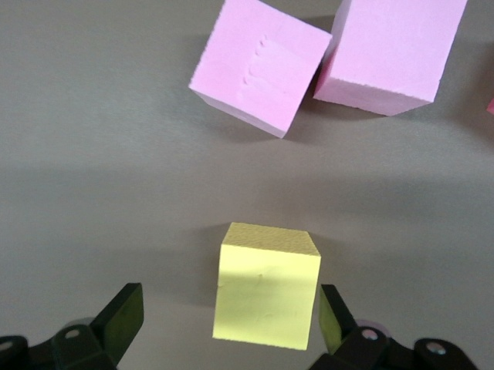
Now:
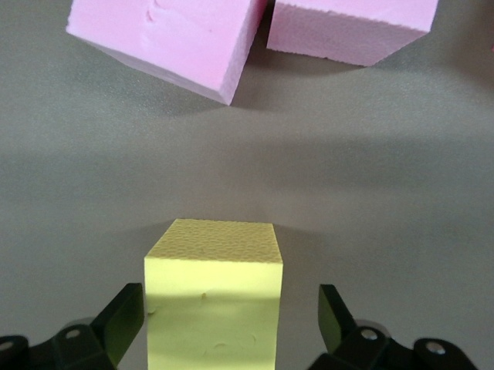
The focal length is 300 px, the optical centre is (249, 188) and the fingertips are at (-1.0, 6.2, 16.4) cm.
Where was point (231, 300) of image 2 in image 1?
[279, 281]
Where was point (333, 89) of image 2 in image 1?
[361, 131]
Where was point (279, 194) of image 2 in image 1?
[315, 209]
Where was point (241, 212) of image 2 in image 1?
[283, 221]
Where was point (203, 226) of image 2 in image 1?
[254, 228]
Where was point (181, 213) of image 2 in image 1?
[235, 218]
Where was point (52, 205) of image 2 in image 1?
[137, 204]
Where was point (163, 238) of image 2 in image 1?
[228, 234]
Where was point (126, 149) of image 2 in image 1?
[199, 166]
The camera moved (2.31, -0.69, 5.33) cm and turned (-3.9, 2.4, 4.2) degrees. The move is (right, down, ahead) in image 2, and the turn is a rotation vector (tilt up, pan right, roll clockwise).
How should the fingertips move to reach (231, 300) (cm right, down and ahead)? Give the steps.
Match in image 1: (279, 281)
Lens distortion: small
Without the rotation = (279, 281) rotated by (3.9, -2.4, -4.2) degrees = (272, 257)
Parallax in y = 257 - 300 = -43 px
Pixels from centre = 257 - 188 = 69 px
Depth = (focal length * move down - pixels from centre * move ahead) / parallax = (300 * (-0.69) - 69 * 5.33) / (-43) = (-207 - 367.77) / (-43) = -574.77 / (-43) = 13.4 cm
Right of the camera = (x - centre x) * depth / focal length = (231 - 249) * 13.4 / 300 = -0.8 cm
Down from the camera = (y - centre y) * depth / focal length = (300 - 188) * 13.4 / 300 = 5.0 cm
From the fingertips = (right, down, depth) - fingertips = (-0.8, 5.0, 13.4) - (-1.0, 6.2, 16.4) = (0.2, -1.2, -3.0) cm
Between the fingers? maybe
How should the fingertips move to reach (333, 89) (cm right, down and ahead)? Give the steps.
Match in image 1: (361, 131)
Lens distortion: small, but there's too little parallax to triangulate reliably
Depth by eye ~ 17.4 cm
Right of the camera = (x - centre x) * depth / focal length = (333 - 249) * 17.4 / 300 = 4.9 cm
Down from the camera = (y - centre y) * depth / focal length = (89 - 188) * 17.4 / 300 = -5.7 cm
From the fingertips = (right, down, depth) - fingertips = (4.9, -5.7, 17.4) - (-1.0, 6.2, 16.4) = (5.9, -11.9, 1.0) cm
Between the fingers? no
